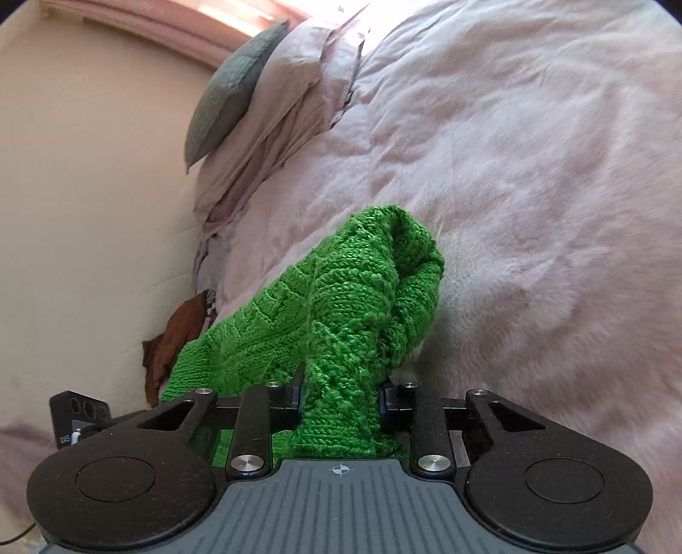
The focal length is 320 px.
farther item, the spot at x=130, y=259 vs the spot at x=347, y=202 ... The spot at x=130, y=259
estimated 3D distance, the spot at x=347, y=202 to the spot at x=130, y=259 ... 104.9 centimeters
the spot at x=374, y=323 → the spot at x=561, y=145 length ... 16.8 centimeters
camera proximity the spot at x=374, y=323 vs the spot at x=511, y=201 ... The spot at x=374, y=323
distance camera to the spot at x=561, y=145 ... 14.8 centimeters
point-to-point distance the spot at x=511, y=201–the spot at x=130, y=129 ... 170.9 centimeters
